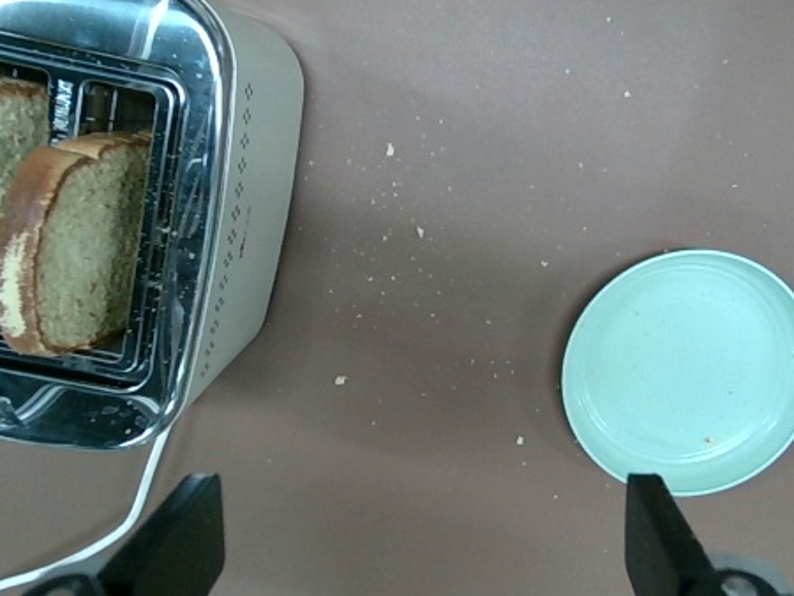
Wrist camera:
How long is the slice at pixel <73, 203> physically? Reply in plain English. Approximately 103 mm.
